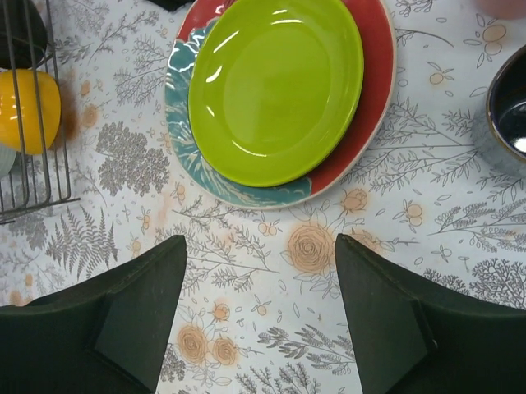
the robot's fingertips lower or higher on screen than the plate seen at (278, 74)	lower
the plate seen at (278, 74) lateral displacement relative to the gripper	right by 1.2 cm
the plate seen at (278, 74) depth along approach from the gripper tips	15.6 cm
